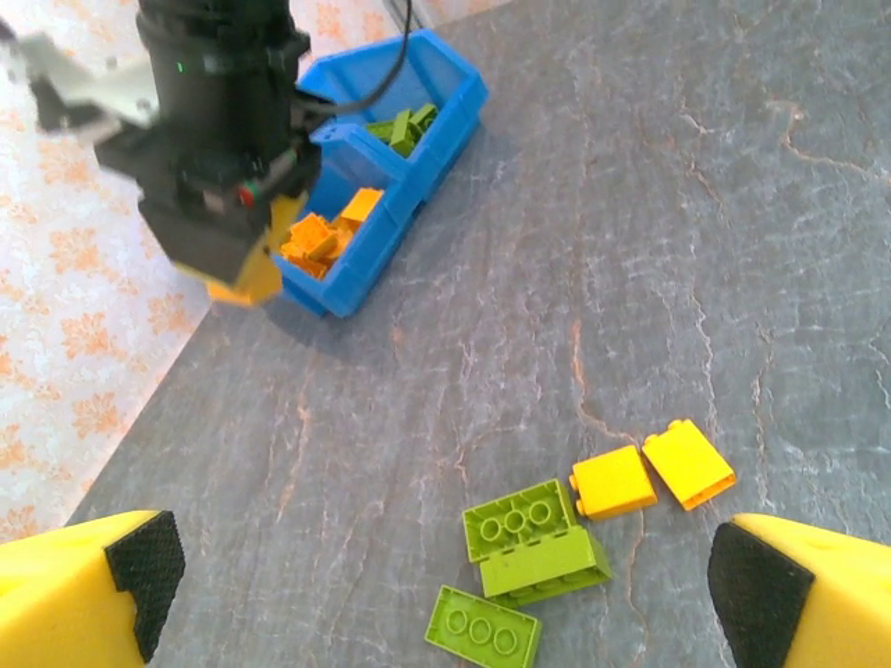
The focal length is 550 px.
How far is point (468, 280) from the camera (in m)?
0.49
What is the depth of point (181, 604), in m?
0.45
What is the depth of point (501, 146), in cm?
58.0
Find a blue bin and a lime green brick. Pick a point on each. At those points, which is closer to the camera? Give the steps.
Blue bin: pixel (357, 160), depth ≈ 54.5 cm
Lime green brick: pixel (567, 562), depth ≈ 28.3 cm
Compare the depths: 28.3 < 54.5
Closer to the camera: lime green brick
